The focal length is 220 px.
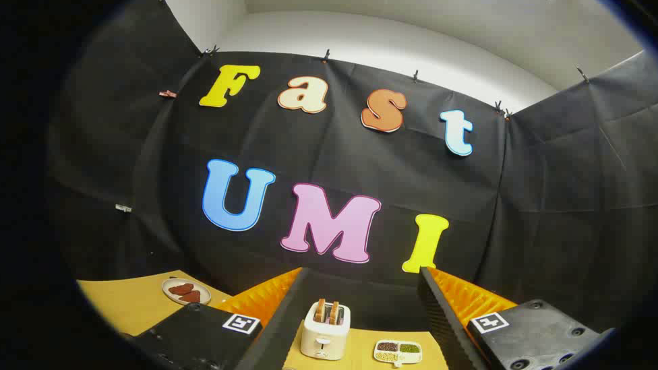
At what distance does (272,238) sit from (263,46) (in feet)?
4.23

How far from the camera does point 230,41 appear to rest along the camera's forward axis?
1.15m

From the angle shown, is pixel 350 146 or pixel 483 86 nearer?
pixel 350 146

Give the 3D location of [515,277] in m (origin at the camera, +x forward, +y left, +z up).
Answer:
(0.586, -0.736, -0.457)

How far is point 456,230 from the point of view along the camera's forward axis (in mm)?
778

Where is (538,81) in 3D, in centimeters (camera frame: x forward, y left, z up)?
(103.3, -175.1, 104.9)

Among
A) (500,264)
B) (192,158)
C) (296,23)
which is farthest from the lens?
(296,23)

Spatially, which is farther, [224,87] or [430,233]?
[224,87]

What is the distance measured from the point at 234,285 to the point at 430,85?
1.42m

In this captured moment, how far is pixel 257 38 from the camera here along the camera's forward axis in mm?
1141

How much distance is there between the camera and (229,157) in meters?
0.88

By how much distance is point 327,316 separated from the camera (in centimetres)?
52.9

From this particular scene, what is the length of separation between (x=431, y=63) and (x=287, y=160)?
105.9 centimetres

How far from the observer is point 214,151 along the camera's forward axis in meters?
0.89

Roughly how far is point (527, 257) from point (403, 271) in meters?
0.53

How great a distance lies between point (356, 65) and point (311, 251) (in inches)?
40.27

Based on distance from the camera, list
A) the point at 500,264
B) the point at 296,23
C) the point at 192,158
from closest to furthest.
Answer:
the point at 500,264, the point at 192,158, the point at 296,23

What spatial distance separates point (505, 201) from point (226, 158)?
1277 mm

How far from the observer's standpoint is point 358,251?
77.7cm

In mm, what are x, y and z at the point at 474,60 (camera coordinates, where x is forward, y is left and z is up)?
(1055, -967, 1018)

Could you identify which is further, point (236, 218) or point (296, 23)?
point (296, 23)

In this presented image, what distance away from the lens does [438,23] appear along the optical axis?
113.0 cm

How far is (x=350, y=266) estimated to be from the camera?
76.9 cm
